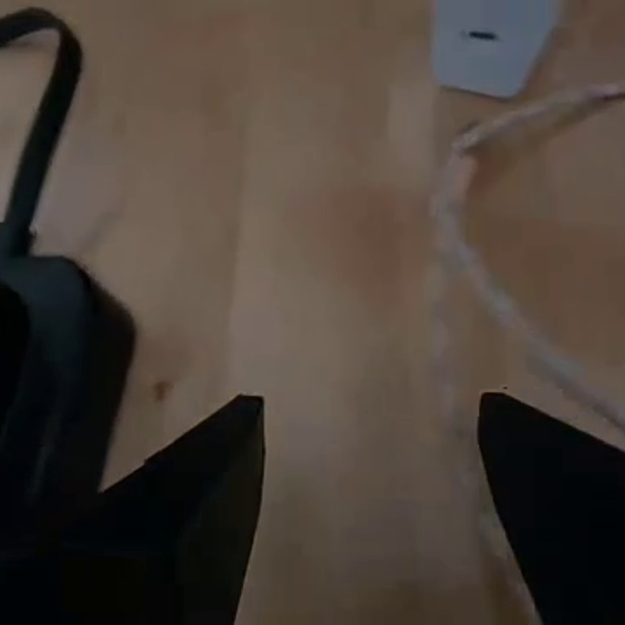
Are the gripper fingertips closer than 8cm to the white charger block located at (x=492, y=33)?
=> No
